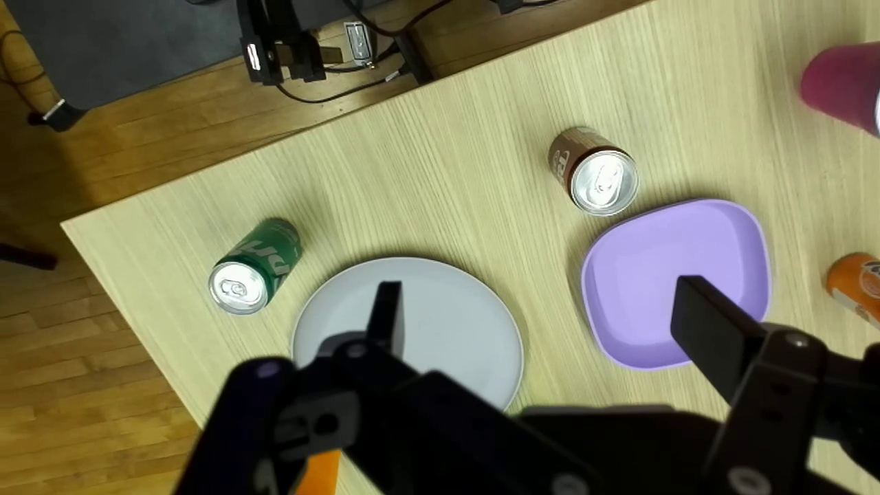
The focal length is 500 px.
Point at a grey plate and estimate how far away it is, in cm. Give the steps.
Location: (447, 317)
Opposite edges: (308, 300), (523, 346)
Span in pixels = √((523 - 308)² + (346 - 300)²) = 220 px
Actual span ≈ 24.9 cm
Depth = focal length × actual span / span in pixels = 500 × 24.9 / 220 = 56.6 cm
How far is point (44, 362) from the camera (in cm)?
158.5
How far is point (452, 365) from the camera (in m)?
0.59
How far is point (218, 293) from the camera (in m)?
0.45
